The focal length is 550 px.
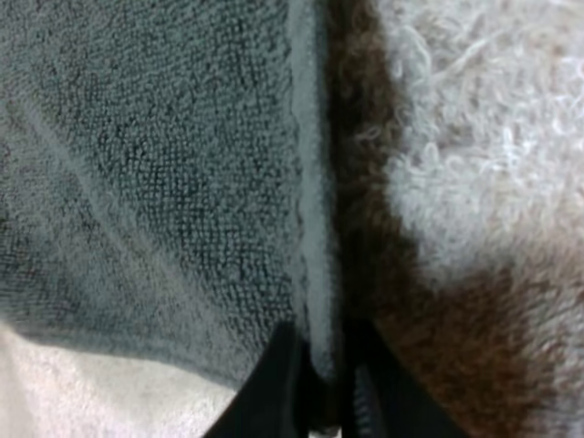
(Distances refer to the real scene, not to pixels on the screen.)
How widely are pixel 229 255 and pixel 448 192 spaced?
0.055 meters

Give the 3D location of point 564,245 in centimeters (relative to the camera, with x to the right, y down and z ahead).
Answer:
(4.4, 0.3, 9.2)

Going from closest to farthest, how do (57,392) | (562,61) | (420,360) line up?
1. (562,61)
2. (420,360)
3. (57,392)

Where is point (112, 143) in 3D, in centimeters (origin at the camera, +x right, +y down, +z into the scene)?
(-5.0, -2.2, 15.0)

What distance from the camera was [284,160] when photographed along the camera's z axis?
0.116 meters

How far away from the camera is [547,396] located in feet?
0.327

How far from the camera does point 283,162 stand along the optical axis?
11.6cm

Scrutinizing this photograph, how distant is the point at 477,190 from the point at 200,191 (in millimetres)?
64

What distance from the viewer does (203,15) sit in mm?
122

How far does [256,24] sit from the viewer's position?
113 millimetres

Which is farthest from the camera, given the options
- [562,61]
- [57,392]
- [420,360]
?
[57,392]

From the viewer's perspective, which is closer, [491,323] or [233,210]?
[491,323]

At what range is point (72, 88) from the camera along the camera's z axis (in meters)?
0.160

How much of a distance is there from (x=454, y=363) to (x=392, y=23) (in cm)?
6.6

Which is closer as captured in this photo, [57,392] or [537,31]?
[537,31]

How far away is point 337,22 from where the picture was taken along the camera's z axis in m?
0.104

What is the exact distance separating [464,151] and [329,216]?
1.05 inches

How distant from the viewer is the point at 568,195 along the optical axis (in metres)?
0.090

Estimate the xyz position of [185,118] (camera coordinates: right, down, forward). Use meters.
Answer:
(-0.026, -0.025, 0.130)

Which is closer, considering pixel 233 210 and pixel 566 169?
pixel 566 169

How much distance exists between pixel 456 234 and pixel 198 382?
96 millimetres

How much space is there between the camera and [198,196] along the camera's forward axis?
0.435 ft

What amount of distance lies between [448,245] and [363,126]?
2.8cm
